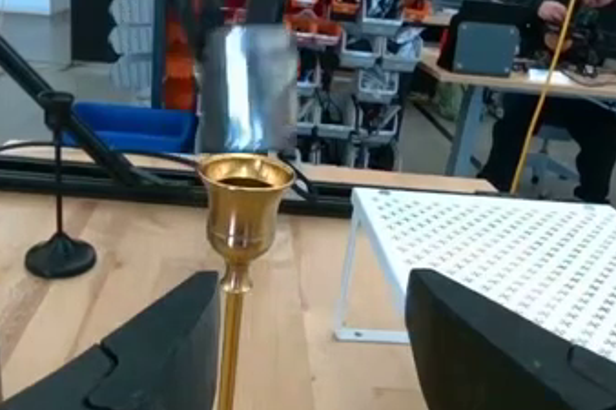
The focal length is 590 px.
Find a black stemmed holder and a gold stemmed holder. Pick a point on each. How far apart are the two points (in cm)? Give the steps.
Black stemmed holder: pixel (61, 256), depth ≈ 57.6 cm
Gold stemmed holder: pixel (246, 179), depth ≈ 19.5 cm
Gap in the image plane ≈ 20.0 cm
Depth gap = 57.6 − 19.5 = 38.1 cm
Distance = √(gap in the image plane² + depth gap²) = √(20.0² + 38.1²) = 43.0 cm
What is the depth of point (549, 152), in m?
3.204
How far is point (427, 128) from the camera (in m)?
3.810
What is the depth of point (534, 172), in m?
3.009
